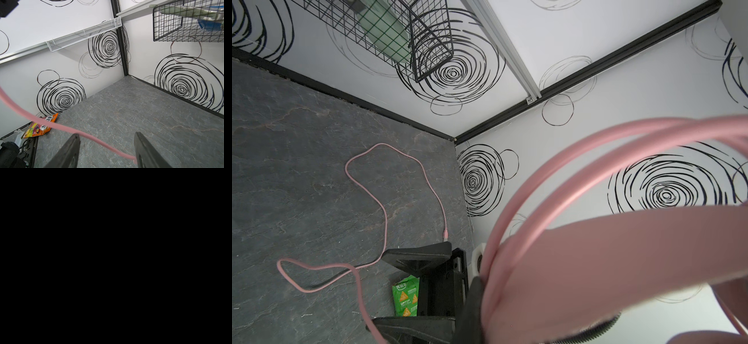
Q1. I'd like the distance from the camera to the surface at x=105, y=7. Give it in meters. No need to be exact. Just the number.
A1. 0.62

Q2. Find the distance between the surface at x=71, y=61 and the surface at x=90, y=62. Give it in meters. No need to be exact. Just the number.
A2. 0.13

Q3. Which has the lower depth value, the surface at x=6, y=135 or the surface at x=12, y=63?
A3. surface at x=12, y=63

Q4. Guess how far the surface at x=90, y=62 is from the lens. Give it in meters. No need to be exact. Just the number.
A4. 0.68

